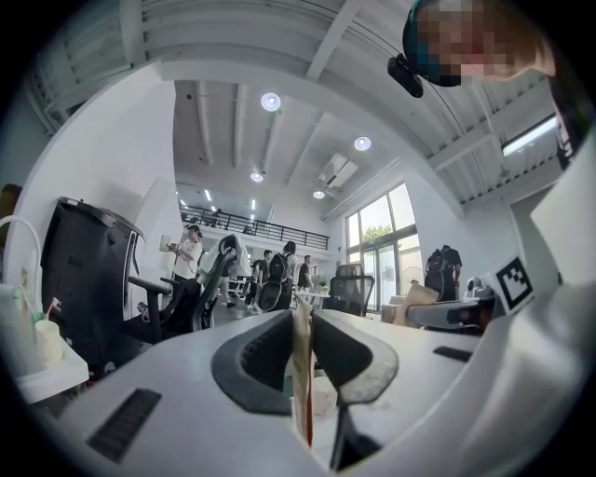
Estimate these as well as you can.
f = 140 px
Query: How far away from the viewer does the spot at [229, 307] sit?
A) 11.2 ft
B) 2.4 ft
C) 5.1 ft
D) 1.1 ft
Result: A
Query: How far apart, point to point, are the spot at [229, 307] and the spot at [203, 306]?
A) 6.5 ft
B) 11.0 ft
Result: B
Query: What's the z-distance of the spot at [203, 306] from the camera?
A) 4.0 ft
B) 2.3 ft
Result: B
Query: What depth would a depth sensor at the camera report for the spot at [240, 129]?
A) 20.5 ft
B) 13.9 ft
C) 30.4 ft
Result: B
